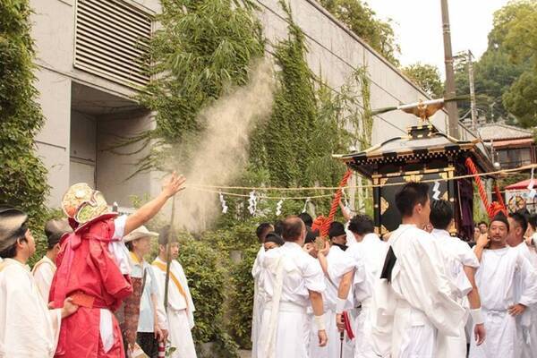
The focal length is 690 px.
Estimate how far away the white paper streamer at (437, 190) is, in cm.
1130.9
